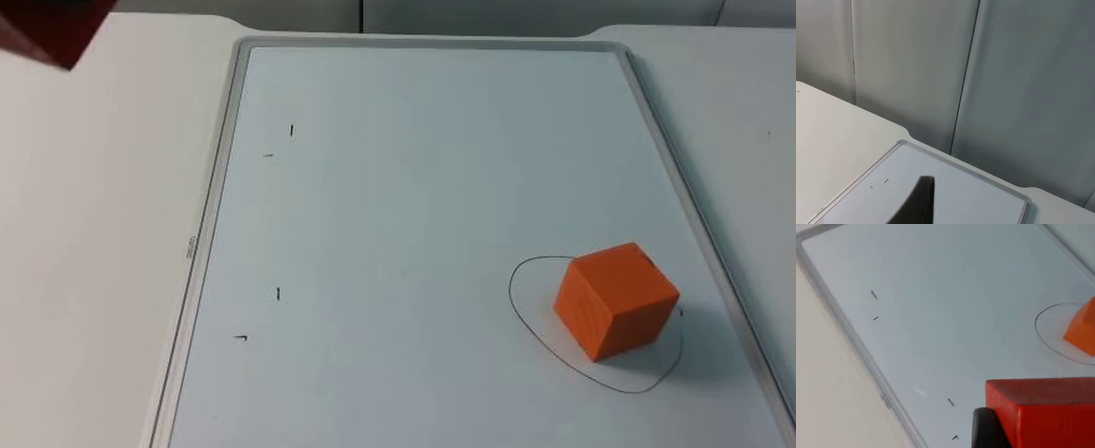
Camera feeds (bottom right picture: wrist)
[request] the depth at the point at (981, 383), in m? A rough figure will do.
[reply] 0.42 m
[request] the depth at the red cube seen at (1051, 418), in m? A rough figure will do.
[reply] 0.09 m
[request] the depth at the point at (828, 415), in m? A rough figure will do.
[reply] 0.38 m
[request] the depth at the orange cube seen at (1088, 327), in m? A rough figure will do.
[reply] 0.43 m
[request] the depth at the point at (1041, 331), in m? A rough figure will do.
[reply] 0.47 m
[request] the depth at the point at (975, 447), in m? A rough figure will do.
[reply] 0.09 m
